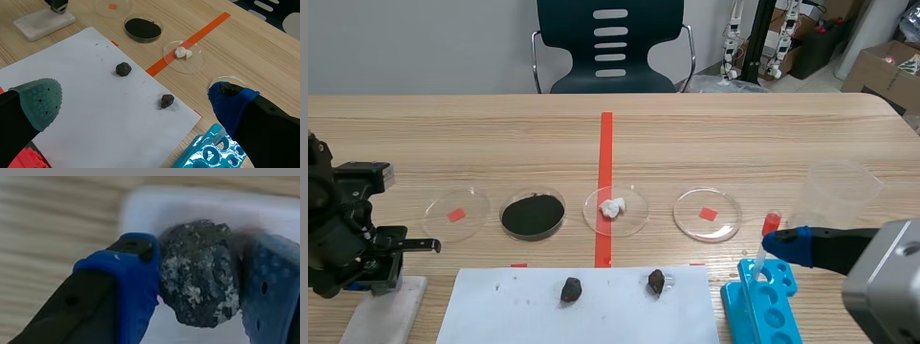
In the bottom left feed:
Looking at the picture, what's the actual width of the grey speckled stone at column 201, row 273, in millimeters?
22

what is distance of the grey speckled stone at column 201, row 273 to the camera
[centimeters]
13

